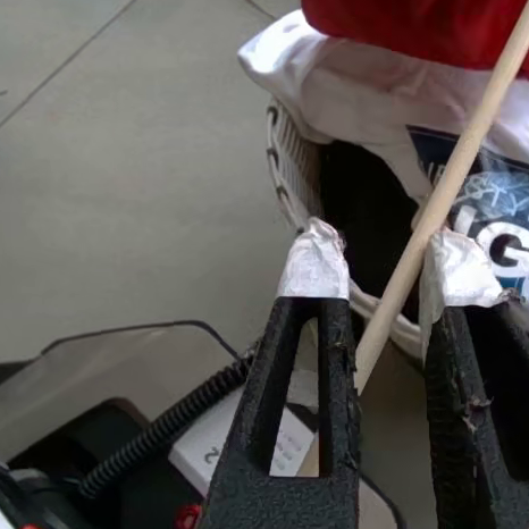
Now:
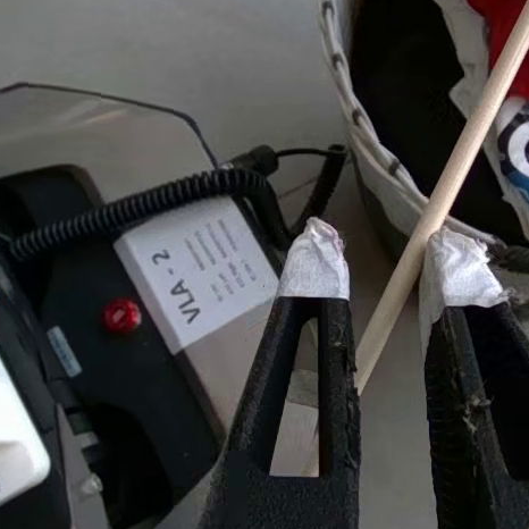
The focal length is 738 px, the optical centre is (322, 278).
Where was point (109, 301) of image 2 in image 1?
[178, 510]
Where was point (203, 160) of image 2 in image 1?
[225, 356]
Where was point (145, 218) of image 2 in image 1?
[188, 424]
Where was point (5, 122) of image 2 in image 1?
[50, 379]
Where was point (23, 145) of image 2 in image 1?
[69, 395]
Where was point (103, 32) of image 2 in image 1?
[125, 268]
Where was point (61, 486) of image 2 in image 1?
out of view
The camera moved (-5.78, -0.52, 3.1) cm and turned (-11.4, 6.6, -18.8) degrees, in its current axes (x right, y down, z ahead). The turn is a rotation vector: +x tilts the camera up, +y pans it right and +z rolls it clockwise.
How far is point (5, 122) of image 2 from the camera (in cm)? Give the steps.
Same point in image 1: (50, 379)
Lens distortion: small
With the camera's turn undone = (50, 379) rotated by (11.4, -6.6, 18.8) degrees = (-47, 123)
Parallax in x = -47 − 5 = -52 px
Pixels from centre = -47 − 322 = -369 px
Depth = (focal length × move right − pixels from centre × move ahead) ÷ parallax = (738 × (-5.78) − (-369) × 3.1) ÷ (-52) = (-4265.64 − (-1143.9)) ÷ (-52) = -3121.74 ÷ (-52) = 60.0 cm
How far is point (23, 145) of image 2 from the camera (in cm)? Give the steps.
Same point in image 1: (69, 395)
Lens distortion: small
With the camera's turn undone = (69, 395) rotated by (11.4, -6.6, 18.8) degrees = (-30, 146)
Parallax in x = -30 − 23 = -53 px
Pixels from centre = -30 − 322 = -352 px
Depth = (focal length × move right − pixels from centre × move ahead) ÷ parallax = (738 × (-5.78) − (-352) × 3.1) ÷ (-53) = (-4265.64 − (-1091.2)) ÷ (-53) = -3174.44 ÷ (-53) = 59.9 cm
